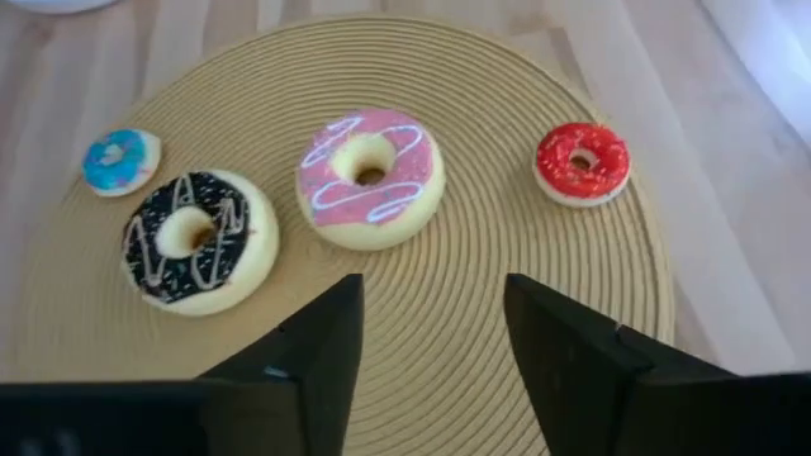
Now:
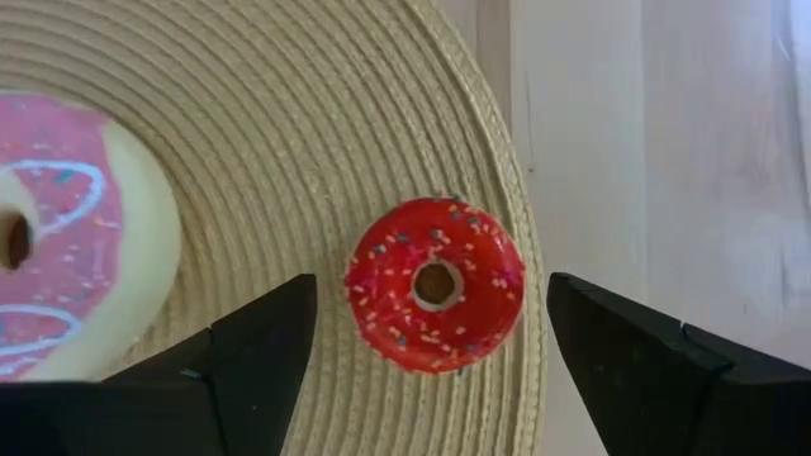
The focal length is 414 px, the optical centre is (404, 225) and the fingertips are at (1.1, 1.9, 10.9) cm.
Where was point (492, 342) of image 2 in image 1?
[621, 173]
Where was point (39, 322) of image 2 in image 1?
[405, 189]
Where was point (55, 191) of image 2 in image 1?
[402, 137]
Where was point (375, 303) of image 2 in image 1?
[557, 165]
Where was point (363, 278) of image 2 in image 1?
[546, 156]
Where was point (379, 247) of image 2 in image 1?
[550, 143]
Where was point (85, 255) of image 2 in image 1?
[421, 158]
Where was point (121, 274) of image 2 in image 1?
[436, 166]
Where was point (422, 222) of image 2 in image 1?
[568, 129]
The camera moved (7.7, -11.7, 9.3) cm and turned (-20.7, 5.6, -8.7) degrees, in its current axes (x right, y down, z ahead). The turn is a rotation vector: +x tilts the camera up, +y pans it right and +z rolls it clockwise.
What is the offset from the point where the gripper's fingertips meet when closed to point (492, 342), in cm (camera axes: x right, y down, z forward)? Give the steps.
Same point in image 1: (621, 173)
Lens distortion: small
Corrected for the turn = (621, 173) rotated by (20.7, -5.6, 8.7) degrees = (608, 48)
Shift in y = 48 − 342 = -294 px
Pixels from centre = 48 − 225 = -177 px
Depth = (focal length × move down − pixels from centre × move ahead) ÷ shift = (414 × (-11.7) − (-177) × 9.3) ÷ (-294) = (-4843.8 − (-1646.1)) ÷ (-294) = -3197.7 ÷ (-294) = 10.9 cm
Right of the camera = (x − centre x) × depth ÷ focal length = (492 − 404) × 10.9 ÷ 414 = 2.3 cm
Down from the camera = (y − centre y) × depth ÷ focal length = (342 − 225) × 10.9 ÷ 414 = 3.1 cm
From the fingertips = (right, down, depth) − fingertips = (2.3, 3.1, 10.9) − (1.1, 1.9, 10.9) = (1.2, 1.2, 0.0) cm
If I closed now, would that point be between the fingertips? maybe
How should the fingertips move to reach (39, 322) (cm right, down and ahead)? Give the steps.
Same point in image 1: (405, 189)
Lens distortion: small
Corrected for the turn = (405, 189) rotated by (20.7, -5.6, 8.7) degrees = (380, 23)
Shift in x = 380 − 39 = 341 px
Pixels from centre = 380 − 404 = -24 px
Depth = (focal length × move right − pixels from centre × move ahead) ÷ shift = (414 × 7.7 − (-24) × 9.3) ÷ 341 = (3187.8 − (-223.2)) ÷ 341 = 3411 ÷ 341 = 10.0 cm
Right of the camera ≈ -9.0 cm
Down from the camera ≈ 2.4 cm
From the fingertips = (right, down, depth) − fingertips = (-9.0, 2.4, 10.0) − (1.1, 1.9, 10.9) = (-10.1, 0.5, -0.9) cm
If I closed now, would that point be between the fingertips? no
